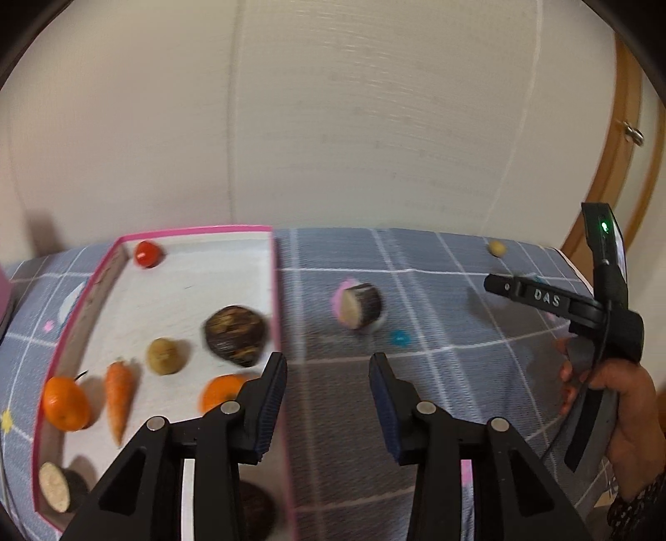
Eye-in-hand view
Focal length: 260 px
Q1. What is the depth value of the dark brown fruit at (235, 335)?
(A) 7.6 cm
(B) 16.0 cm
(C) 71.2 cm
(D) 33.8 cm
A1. B

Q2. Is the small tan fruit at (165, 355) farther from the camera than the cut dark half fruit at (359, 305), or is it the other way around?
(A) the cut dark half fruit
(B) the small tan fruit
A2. A

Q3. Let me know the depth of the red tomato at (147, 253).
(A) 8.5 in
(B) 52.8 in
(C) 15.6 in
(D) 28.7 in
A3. A

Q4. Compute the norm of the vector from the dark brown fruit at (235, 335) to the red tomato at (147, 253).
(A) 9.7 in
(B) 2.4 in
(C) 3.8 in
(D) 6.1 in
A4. D

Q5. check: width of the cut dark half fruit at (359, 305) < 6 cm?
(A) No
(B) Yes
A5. B

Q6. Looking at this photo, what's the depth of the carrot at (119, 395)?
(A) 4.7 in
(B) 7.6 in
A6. A

